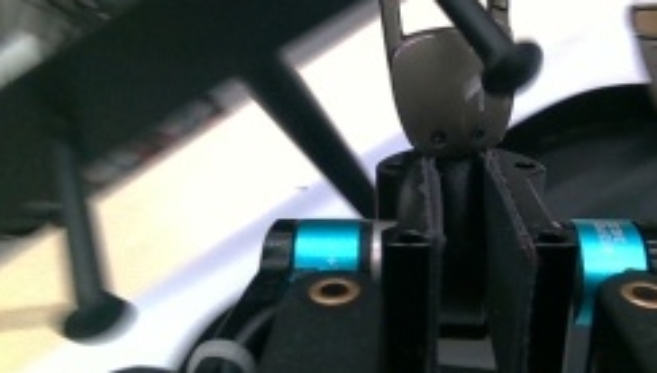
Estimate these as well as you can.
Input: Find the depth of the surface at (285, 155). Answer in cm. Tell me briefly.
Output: About 32.8 cm.
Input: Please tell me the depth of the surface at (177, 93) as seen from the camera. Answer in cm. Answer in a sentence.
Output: The depth is 11.4 cm.
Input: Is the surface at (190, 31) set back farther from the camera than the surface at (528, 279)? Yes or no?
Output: Yes.
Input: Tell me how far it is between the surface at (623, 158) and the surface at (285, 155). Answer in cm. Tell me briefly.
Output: About 17.4 cm.
